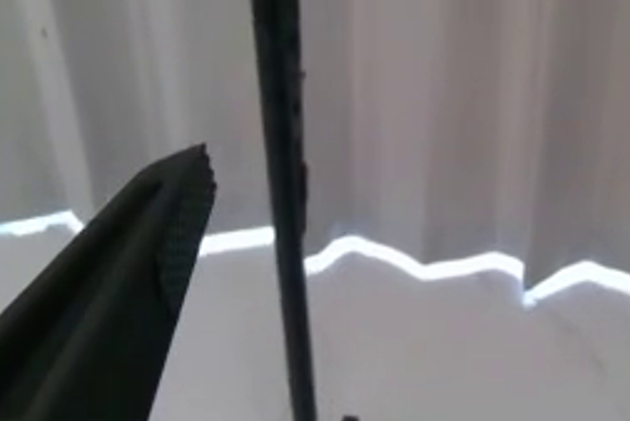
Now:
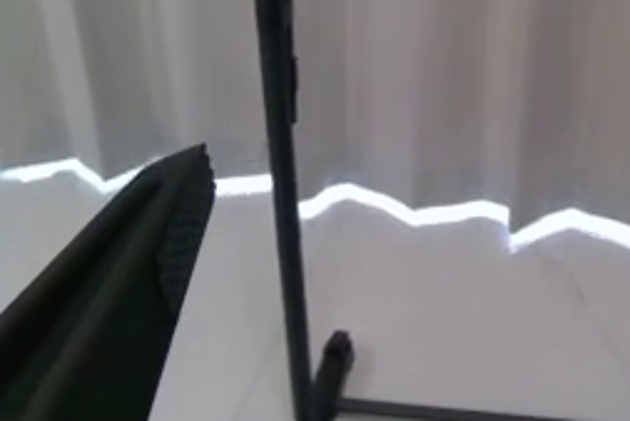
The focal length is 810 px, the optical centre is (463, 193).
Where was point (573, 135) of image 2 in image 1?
[592, 191]
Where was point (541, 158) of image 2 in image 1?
[556, 210]
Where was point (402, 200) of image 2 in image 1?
[411, 255]
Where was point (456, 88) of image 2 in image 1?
[469, 144]
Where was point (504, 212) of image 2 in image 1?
[517, 266]
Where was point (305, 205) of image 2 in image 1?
[310, 263]
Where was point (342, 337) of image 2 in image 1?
out of view
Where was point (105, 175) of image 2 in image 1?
hidden
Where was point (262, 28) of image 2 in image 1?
[269, 153]
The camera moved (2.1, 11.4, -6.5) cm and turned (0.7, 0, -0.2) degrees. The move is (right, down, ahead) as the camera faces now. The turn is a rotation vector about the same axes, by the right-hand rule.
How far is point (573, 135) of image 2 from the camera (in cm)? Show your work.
Same point in image 1: (592, 191)
Lens distortion: small
Without the rotation = (592, 191) rotated by (-0.7, 0, 0.2) degrees = (592, 201)
Parallax in y = 201 - 135 = 66 px
Pixels from centre = 201 - 193 = 8 px
Depth = (focal length * move down - pixels from centre * move ahead) / parallax = (810 * 11.4 - 8 * (-6.5)) / 66 = (9234 - (-52)) / 66 = 9286 / 66 = 140.7 cm
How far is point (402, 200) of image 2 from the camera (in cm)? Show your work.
Same point in image 1: (411, 255)
Lens distortion: small
Without the rotation = (411, 255) rotated by (-0.7, 0, 0.2) degrees = (411, 265)
Parallax in y = 265 - 200 = 65 px
Pixels from centre = 265 - 193 = 72 px
Depth = (focal length * move down - pixels from centre * move ahead) / parallax = (810 * 11.4 - 72 * (-6.5)) / 65 = (9234 - (-468)) / 65 = 9702 / 65 = 149.3 cm
